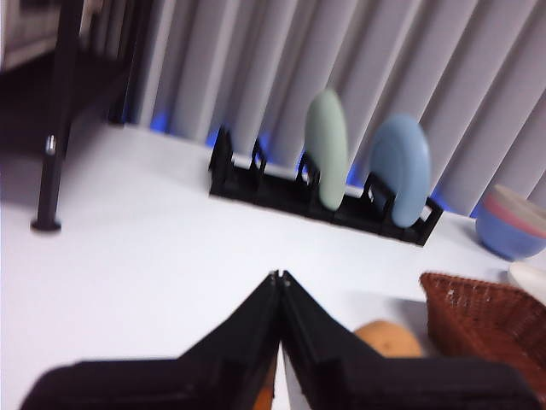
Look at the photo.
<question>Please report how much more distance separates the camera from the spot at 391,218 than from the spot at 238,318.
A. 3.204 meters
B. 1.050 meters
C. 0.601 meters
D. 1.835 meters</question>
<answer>C</answer>
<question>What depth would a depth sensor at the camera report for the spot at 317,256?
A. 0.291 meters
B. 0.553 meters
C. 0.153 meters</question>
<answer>B</answer>
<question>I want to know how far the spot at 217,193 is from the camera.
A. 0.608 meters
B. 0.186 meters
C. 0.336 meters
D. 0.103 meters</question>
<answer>A</answer>
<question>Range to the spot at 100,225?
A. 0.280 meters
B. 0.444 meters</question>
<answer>B</answer>
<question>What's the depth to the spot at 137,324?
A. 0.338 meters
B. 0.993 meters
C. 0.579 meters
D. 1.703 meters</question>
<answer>A</answer>
